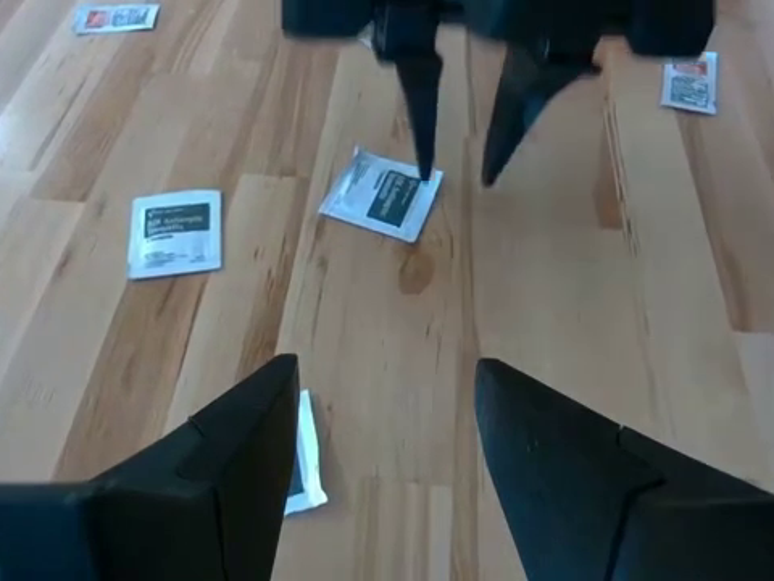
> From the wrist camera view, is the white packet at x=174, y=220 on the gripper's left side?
yes
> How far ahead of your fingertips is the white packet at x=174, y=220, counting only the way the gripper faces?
Estimated 201mm.
